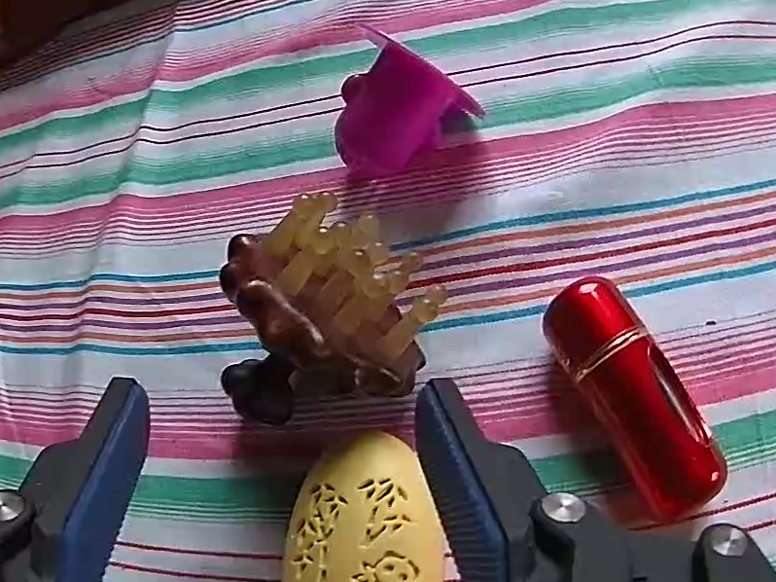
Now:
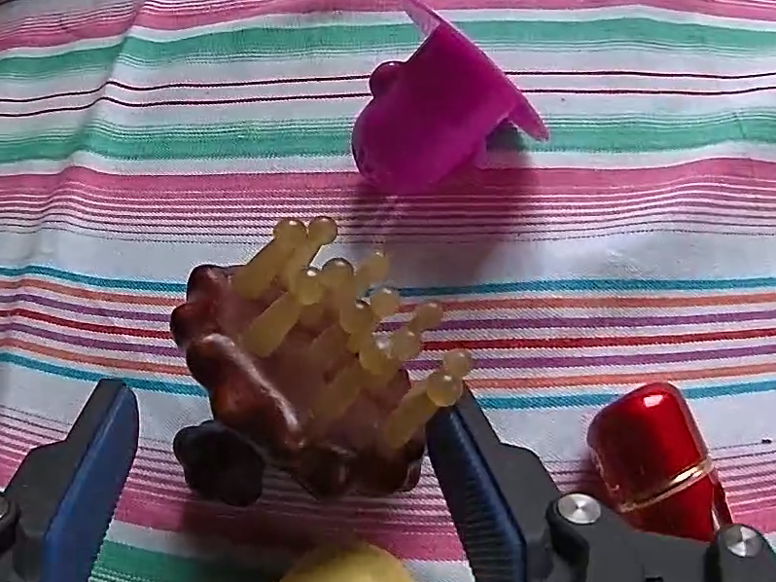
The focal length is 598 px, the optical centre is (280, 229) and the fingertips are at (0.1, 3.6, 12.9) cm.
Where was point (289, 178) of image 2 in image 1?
[294, 179]
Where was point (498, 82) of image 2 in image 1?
[441, 81]
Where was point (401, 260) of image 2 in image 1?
[387, 225]
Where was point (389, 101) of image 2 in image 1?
[358, 109]
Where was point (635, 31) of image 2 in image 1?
[565, 20]
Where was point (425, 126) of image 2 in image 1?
[388, 123]
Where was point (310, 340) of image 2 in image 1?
[323, 284]
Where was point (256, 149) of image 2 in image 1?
[266, 161]
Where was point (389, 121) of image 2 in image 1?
[360, 123]
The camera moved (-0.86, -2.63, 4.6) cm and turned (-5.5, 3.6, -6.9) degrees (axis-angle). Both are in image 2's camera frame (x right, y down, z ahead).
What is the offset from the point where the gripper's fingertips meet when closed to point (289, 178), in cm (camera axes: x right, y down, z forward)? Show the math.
Match in image 1: (294, 179)
Lens distortion: small
Corrected for the turn = (294, 179) rotated by (5.5, -3.6, 6.9) degrees = (266, 120)
Shift in y = 120 - 178 = -58 px
Pixels from centre = 120 - 229 = -109 px
Depth = (focal length * move down - pixels from centre * move ahead) / shift = (598 * (-2.63) - (-109) * 4.6) / (-58) = (-1572.74 - (-501.4)) / (-58) = -1071.34 / (-58) = 18.5 cm
Right of the camera = (x - centre x) * depth / focal length = (289 - 280) * 18.5 / 598 = 0.3 cm
Down from the camera = (y - centre y) * depth / focal length = (178 - 229) * 18.5 / 598 = -1.6 cm
From the fingertips = (right, down, depth) - fingertips = (0.3, -1.6, 18.5) - (0.1, 3.6, 12.9) = (0.2, -5.2, 5.6) cm
Is that point where the fingertips would close? no
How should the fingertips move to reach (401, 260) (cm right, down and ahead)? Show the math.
Match in image 1: (387, 225)
Lens distortion: small
Corrected for the turn = (387, 225) rotated by (5.5, -3.6, 6.9) degrees = (352, 178)
Shift in y = 178 - 260 = -82 px
Pixels from centre = 178 - 229 = -51 px
Depth = (focal length * move down - pixels from centre * move ahead) / shift = (598 * (-2.63) - (-51) * 4.6) / (-82) = (-1572.74 - (-234.6)) / (-82) = -1338.14 / (-82) = 16.3 cm
Right of the camera = (x - centre x) * depth / focal length = (401 - 280) * 16.3 / 598 = 3.3 cm
Down from the camera = (y - centre y) * depth / focal length = (260 - 229) * 16.3 / 598 = 0.8 cm
From the fingertips = (right, down, depth) - fingertips = (3.3, 0.8, 16.3) - (0.1, 3.6, 12.9) = (3.2, -2.8, 3.4) cm
Is that point where the fingertips would close? no
